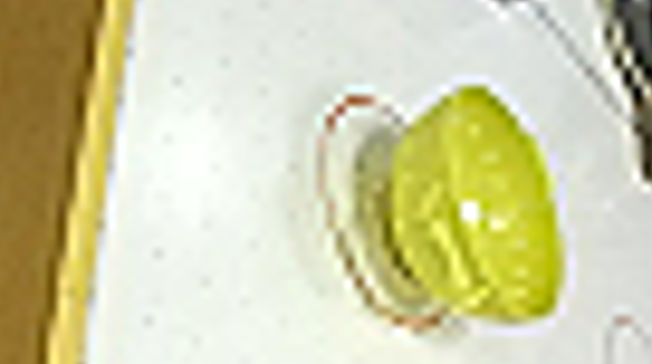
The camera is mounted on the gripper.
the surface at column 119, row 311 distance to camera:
28.6 centimeters.
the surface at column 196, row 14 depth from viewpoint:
37.5 centimeters.
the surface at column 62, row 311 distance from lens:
24.4 centimeters.
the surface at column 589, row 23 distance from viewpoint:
88.6 centimeters.
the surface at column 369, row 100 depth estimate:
48.0 centimeters.
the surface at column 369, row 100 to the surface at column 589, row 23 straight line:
47.0 centimeters.
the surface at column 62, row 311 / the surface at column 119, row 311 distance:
4.3 centimeters.
